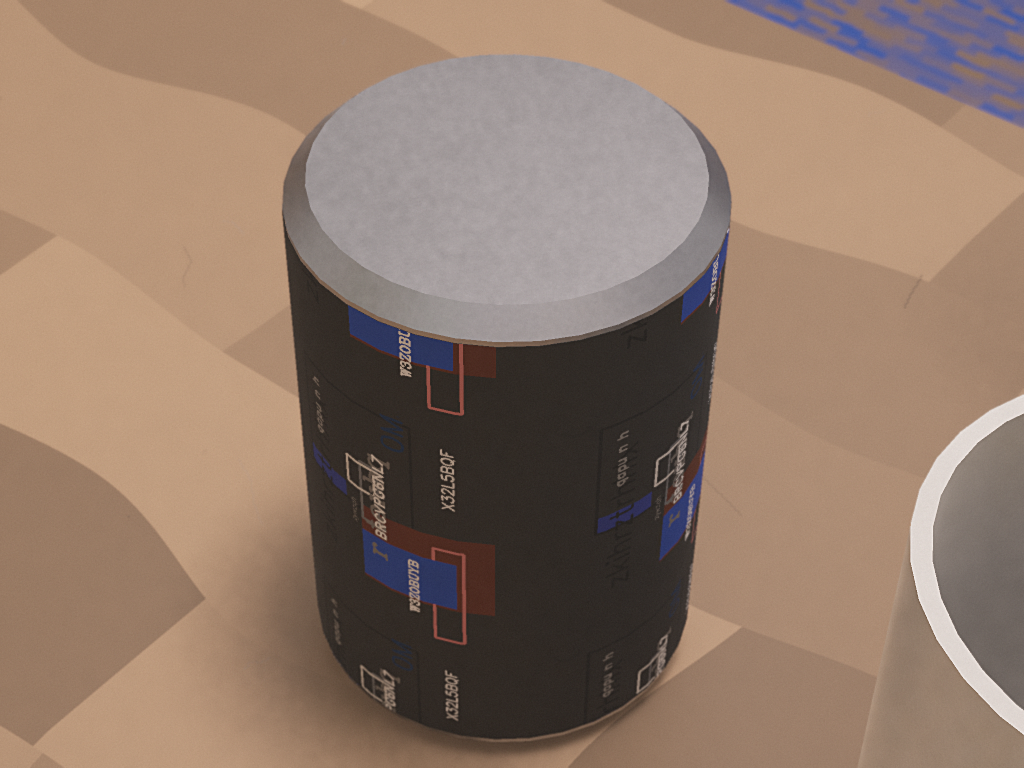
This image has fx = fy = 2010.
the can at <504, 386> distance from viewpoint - 311 millimetres
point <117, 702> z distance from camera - 387 millimetres
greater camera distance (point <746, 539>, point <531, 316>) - point <746, 539>
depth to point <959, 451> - 286 millimetres
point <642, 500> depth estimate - 342 millimetres
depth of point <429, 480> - 329 millimetres
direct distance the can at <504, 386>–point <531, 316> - 13 millimetres
